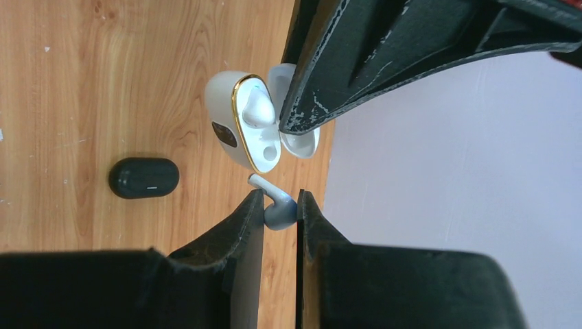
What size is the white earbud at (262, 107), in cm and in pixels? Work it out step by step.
Actual size ≈ 1.6 cm
Opposite edges: (254, 127), (268, 94)
Size in pixels = √((268 − 254)² + (127 − 94)²) = 36 px
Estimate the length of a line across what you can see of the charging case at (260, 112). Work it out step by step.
Actual size ≈ 4.7 cm
Opposite edges: (247, 72), (277, 162)
Size in pixels = √((277 − 247)² + (162 − 72)²) = 95 px
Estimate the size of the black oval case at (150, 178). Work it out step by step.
Actual size ≈ 6.4 cm
Opposite edges: (108, 178), (178, 178)
Size in pixels = 178 − 108 = 70 px
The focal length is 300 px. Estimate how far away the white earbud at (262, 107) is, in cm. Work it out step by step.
Depth = focal length × actual size ÷ size in pixels = 300 × 1.6 ÷ 36 = 13.3 cm
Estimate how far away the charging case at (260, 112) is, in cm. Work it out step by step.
Depth = focal length × actual size ÷ size in pixels = 300 × 4.7 ÷ 95 = 14.8 cm
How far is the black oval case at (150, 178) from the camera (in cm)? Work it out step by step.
Depth = focal length × actual size ÷ size in pixels = 300 × 6.4 ÷ 70 = 27.4 cm
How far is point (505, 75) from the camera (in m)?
0.430
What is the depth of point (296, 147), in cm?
15.3
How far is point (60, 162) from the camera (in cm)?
23.8
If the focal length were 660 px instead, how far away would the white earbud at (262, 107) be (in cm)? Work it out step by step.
Depth = focal length × actual size ÷ size in pixels = 660 × 1.6 ÷ 36 = 29.3 cm
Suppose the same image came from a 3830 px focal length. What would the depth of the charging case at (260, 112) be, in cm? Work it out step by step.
Depth = focal length × actual size ÷ size in pixels = 3830 × 4.7 ÷ 95 = 189.5 cm
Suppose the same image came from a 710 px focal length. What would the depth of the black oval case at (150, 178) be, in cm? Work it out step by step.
Depth = focal length × actual size ÷ size in pixels = 710 × 6.4 ÷ 70 = 64.9 cm
